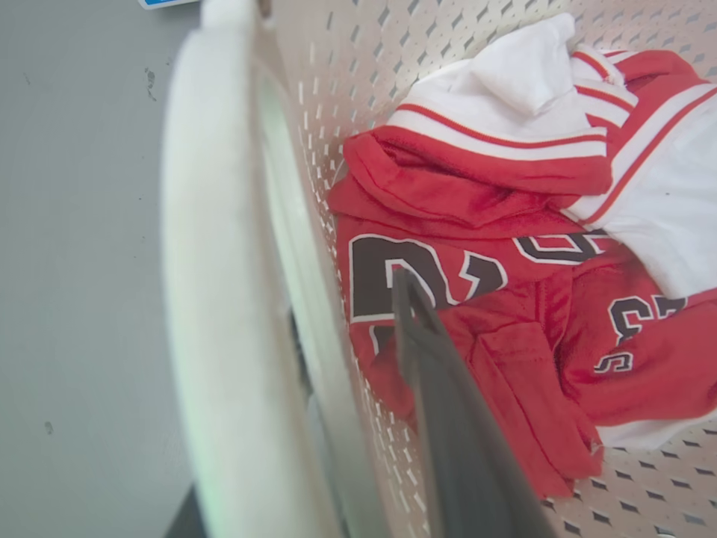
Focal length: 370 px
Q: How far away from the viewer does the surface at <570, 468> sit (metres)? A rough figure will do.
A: It's roughly 0.17 metres from the lens.
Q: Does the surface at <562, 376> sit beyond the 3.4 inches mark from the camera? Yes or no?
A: Yes.
